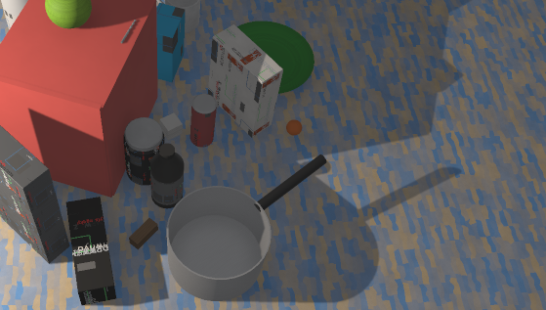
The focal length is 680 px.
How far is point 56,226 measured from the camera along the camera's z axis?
125.9 centimetres

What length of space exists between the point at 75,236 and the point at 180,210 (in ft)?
0.682

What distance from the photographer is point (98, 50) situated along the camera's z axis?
4.103 ft

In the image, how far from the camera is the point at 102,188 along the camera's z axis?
140.9cm

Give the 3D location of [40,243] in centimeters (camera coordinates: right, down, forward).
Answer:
(-44.0, 16.8, 126.7)

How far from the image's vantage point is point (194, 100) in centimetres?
143.5

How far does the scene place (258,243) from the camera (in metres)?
1.414

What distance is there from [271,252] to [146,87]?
44.1cm

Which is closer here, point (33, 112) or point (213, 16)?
point (33, 112)

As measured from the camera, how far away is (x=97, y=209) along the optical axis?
52.63 inches

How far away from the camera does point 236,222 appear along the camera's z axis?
1.436m

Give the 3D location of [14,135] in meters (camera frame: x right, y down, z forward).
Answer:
(-0.511, -0.039, 1.323)

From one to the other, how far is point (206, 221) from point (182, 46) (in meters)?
0.452

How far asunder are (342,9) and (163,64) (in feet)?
1.759

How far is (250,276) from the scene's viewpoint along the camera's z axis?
1288 millimetres

